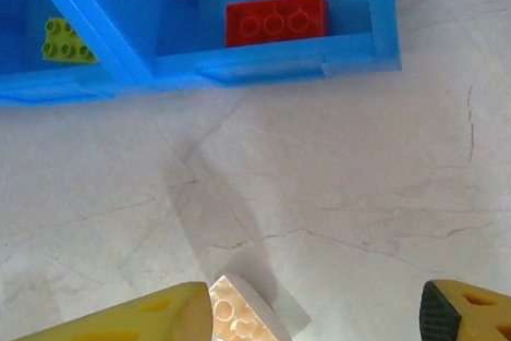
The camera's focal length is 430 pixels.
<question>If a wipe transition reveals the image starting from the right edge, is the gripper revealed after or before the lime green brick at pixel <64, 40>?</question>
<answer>before</answer>
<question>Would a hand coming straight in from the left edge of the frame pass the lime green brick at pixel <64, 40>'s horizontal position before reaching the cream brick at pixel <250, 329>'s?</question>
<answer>yes</answer>
